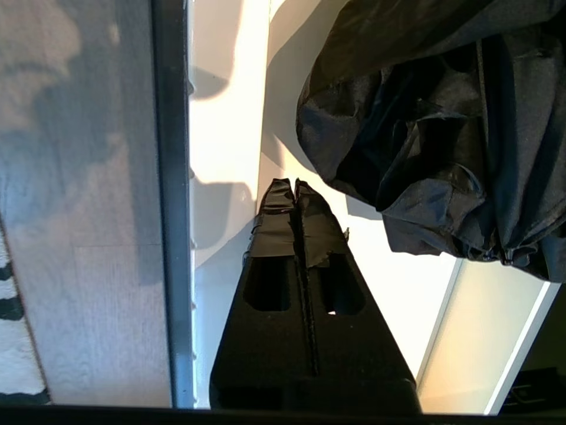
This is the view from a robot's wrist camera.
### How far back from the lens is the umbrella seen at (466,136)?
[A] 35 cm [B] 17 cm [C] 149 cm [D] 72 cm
[B] 17 cm

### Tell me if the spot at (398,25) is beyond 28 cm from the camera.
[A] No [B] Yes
[A] No

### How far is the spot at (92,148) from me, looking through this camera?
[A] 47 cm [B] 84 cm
[A] 47 cm

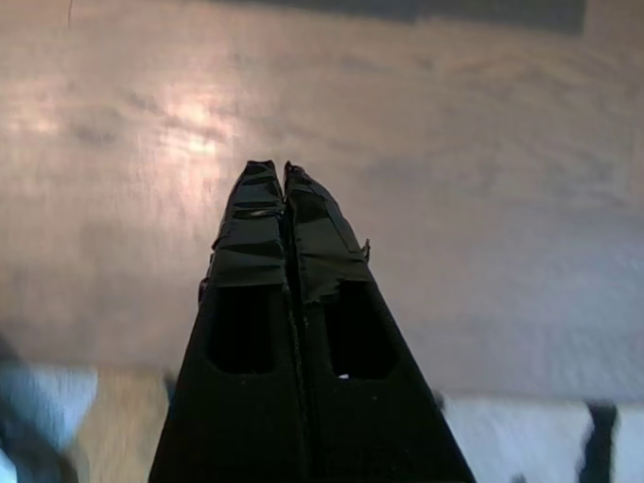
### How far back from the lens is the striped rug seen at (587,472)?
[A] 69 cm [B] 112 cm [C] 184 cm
[A] 69 cm

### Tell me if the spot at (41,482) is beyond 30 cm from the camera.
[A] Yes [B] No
[A] Yes

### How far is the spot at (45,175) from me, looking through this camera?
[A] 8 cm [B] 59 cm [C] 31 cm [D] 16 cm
[B] 59 cm

